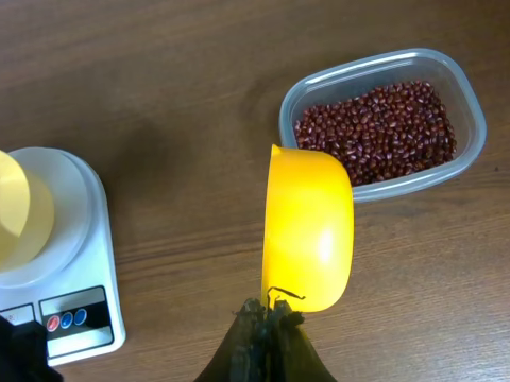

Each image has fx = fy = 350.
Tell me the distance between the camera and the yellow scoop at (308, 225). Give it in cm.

9.7 cm

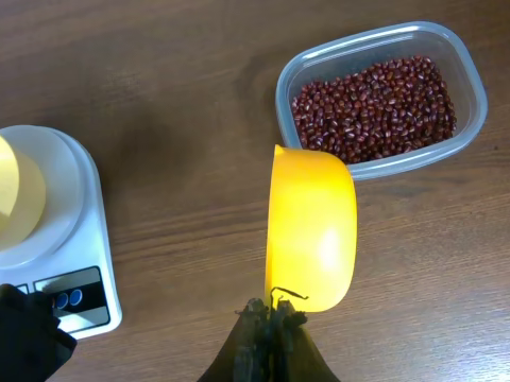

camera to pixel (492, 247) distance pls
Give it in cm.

30.1 cm

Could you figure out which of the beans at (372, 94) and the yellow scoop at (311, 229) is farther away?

the beans

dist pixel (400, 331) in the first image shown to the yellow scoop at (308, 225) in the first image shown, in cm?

26.4 cm

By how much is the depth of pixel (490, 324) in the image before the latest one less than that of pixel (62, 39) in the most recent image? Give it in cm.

13.2 cm

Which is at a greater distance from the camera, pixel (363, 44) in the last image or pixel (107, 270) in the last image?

pixel (107, 270) in the last image

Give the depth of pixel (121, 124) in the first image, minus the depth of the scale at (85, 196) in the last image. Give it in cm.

5.9 cm

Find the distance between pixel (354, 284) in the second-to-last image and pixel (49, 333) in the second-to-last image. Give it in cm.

29.4 cm

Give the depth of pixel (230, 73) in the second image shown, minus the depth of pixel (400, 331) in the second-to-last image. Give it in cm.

7.7 cm

